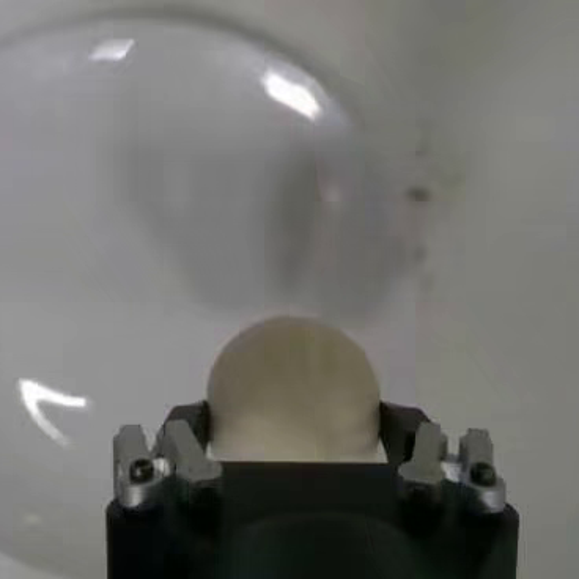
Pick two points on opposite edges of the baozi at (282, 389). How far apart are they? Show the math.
Real size ≈ 7.3 cm
Endpoints: (206, 389), (379, 389)
Size in the image = 379 − 206 = 173 px
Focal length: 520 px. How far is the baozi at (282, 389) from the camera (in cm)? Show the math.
Distance from the camera = focal length × real size ÷ size in the image = 520 × 7.3 ÷ 173 = 21.9 cm
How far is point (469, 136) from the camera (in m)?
0.331
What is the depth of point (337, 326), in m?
0.319
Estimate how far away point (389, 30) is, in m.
0.319
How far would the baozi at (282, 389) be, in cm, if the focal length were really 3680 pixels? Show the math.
Distance from the camera = focal length × real size ÷ size in the image = 3680 × 7.3 ÷ 173 = 155.3 cm
